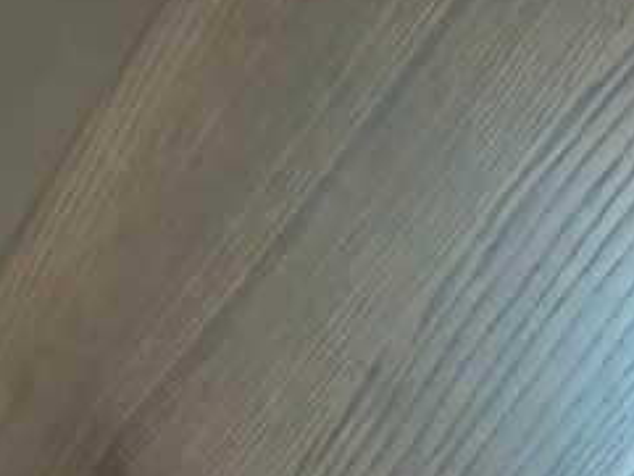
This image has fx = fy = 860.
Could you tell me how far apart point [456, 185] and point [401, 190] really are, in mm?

About 30 mm.

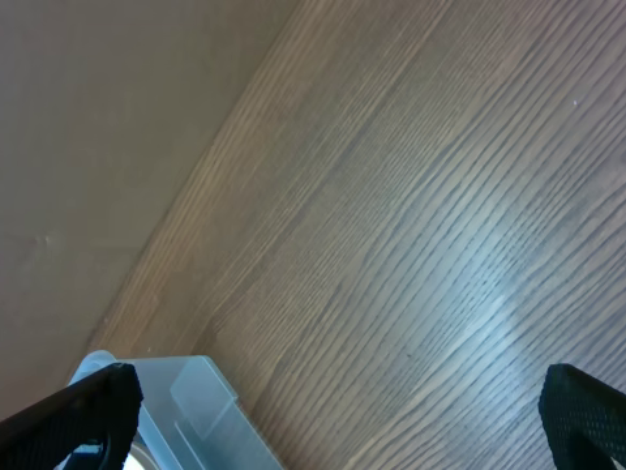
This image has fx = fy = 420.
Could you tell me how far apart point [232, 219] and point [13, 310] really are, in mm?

About 280 mm.

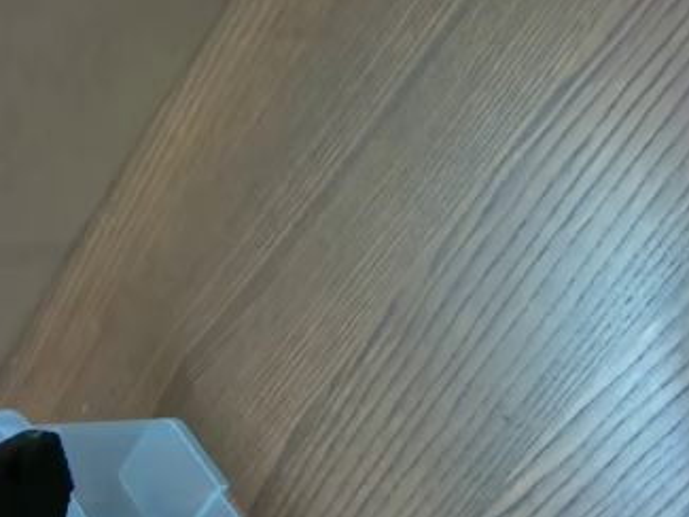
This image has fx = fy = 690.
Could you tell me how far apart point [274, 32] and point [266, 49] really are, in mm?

About 13 mm.

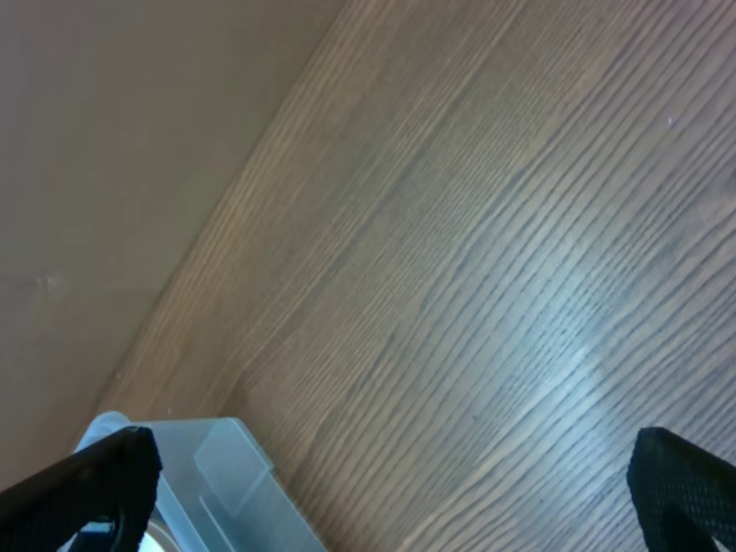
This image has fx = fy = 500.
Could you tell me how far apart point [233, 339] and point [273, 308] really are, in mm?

About 60 mm.

